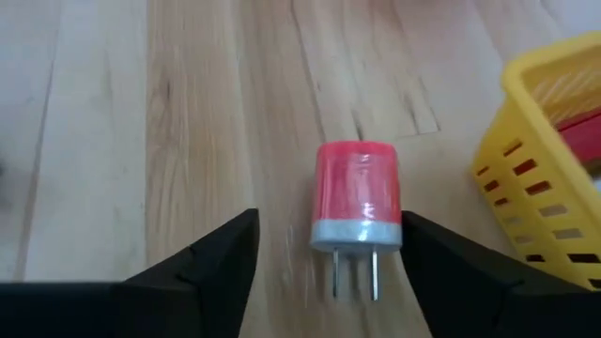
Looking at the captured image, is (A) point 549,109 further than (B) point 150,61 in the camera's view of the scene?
No

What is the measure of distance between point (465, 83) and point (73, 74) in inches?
7.44

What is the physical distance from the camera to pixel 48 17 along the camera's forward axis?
0.156 meters

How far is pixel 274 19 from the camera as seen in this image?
0.522 feet

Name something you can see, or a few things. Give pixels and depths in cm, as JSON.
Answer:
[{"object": "small red charger plug", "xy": [357, 202], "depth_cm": 9.6}, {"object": "yellow basket", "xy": [554, 160], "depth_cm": 7.9}]

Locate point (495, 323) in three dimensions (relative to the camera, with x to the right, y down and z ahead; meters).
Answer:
(0.039, 0.030, 0.060)

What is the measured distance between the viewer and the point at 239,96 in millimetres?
142

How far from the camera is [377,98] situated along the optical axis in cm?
14.3

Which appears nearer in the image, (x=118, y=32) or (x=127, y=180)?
(x=127, y=180)

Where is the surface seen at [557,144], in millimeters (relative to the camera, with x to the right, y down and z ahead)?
(67, -7, 78)

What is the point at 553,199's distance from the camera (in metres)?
0.088

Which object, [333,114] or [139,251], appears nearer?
[139,251]

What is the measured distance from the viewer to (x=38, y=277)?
0.371ft

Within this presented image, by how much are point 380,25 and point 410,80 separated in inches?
1.42

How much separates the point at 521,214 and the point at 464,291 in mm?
56

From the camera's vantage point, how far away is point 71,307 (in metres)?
0.036

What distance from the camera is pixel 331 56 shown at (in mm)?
151

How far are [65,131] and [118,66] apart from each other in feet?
0.129
